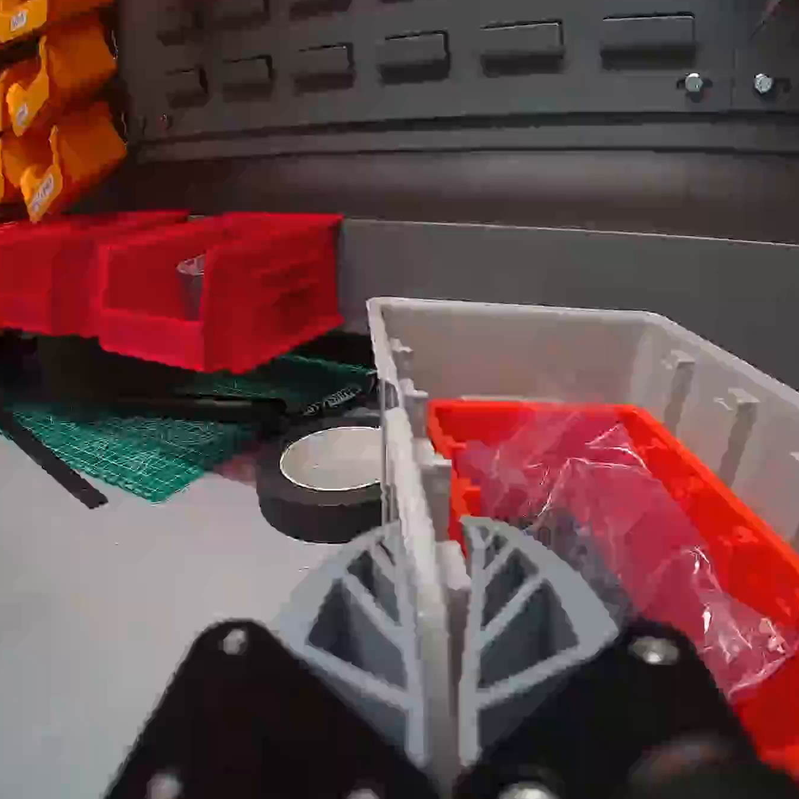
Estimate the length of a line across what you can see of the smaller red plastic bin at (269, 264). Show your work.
True span ≈ 15.2 cm
Opposite edges: (98, 292), (336, 292)
Apparent span = 336 - 98 = 238 px
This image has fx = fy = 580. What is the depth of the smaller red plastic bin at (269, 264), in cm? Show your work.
Depth = focal length * true span / apparent span = 580 * 15.2 / 238 = 37.0 cm
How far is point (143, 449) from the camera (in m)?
0.421
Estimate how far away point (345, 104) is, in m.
0.398
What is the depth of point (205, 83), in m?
0.446
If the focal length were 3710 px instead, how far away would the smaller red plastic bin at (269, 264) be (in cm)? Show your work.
Depth = focal length * true span / apparent span = 3710 * 15.2 / 238 = 236.9 cm
